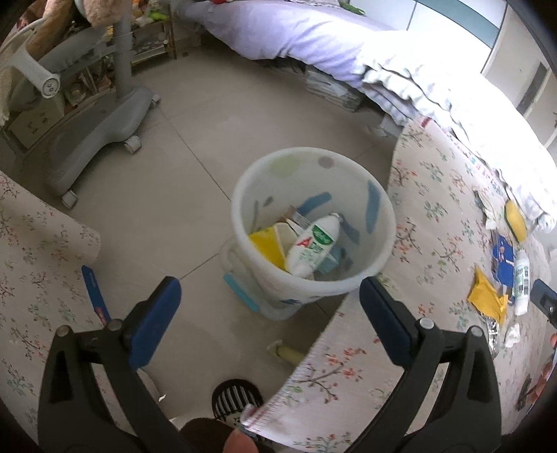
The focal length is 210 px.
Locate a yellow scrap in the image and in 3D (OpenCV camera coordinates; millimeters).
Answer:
(266, 245), at (-5, 36, 294)

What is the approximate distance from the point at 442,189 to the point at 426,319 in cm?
28.7

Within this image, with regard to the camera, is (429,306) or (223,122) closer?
(429,306)

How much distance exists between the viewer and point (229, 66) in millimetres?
967

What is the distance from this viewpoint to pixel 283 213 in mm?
347

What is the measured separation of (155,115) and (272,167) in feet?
2.498

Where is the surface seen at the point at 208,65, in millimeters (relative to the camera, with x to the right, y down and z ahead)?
(-359, -893, 974)

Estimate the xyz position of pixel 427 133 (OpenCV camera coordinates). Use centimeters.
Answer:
(28.2, -15.3, 28.4)

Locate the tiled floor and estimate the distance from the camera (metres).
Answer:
(157, 195), 0.560 metres

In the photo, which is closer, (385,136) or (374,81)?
(374,81)

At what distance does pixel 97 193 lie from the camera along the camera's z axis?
54.3cm

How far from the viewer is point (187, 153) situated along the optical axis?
638 mm

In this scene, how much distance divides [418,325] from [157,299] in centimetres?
11.0

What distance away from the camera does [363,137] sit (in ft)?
2.487

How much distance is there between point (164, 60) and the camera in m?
1.050

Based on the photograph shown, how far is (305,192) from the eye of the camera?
0.333m

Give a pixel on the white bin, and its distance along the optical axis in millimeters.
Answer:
[379,223], 236 millimeters

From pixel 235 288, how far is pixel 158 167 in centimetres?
48.1

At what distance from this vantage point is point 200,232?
52.2 cm

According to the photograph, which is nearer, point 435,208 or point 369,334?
point 369,334
